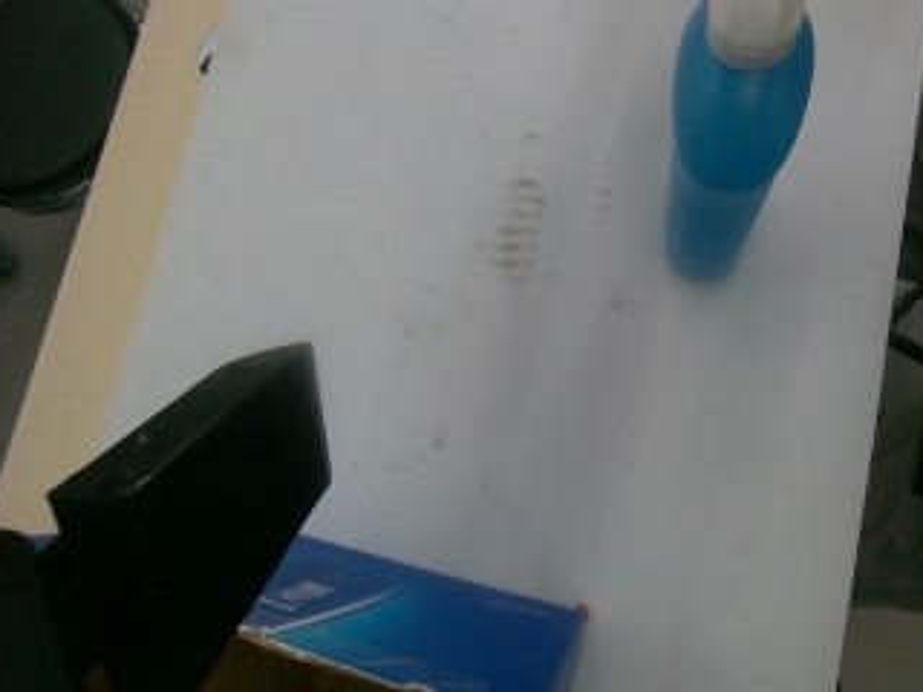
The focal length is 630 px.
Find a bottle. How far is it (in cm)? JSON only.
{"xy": [742, 79], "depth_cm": 22.8}
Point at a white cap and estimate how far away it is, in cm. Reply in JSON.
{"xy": [745, 33], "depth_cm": 21.5}
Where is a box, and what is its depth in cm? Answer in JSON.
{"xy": [364, 624], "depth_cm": 26.5}
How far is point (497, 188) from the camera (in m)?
0.425
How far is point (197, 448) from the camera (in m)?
0.067
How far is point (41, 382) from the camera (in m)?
0.458
